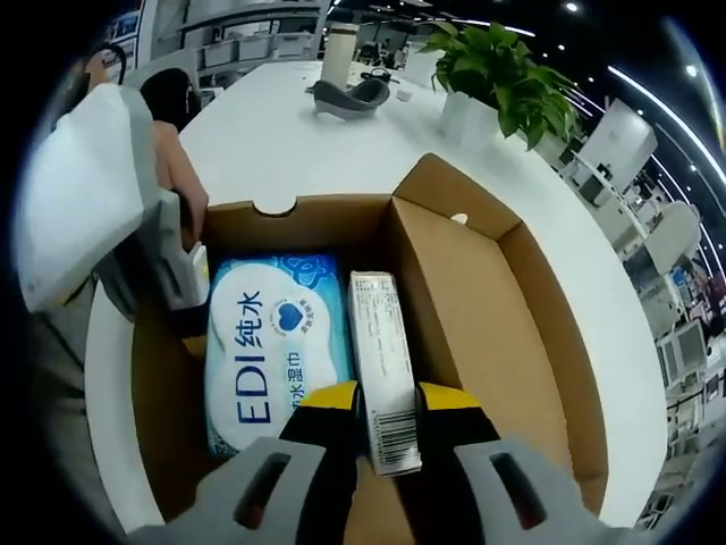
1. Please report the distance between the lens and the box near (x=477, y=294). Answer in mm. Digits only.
145
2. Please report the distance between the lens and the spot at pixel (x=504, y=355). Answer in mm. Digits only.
128
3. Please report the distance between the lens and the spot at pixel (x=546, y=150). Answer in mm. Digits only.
3358
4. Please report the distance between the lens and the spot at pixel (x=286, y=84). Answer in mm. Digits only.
535
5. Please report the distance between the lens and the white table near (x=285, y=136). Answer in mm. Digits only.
331
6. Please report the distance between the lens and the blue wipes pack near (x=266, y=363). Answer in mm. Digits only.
106
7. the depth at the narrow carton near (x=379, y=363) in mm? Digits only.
114
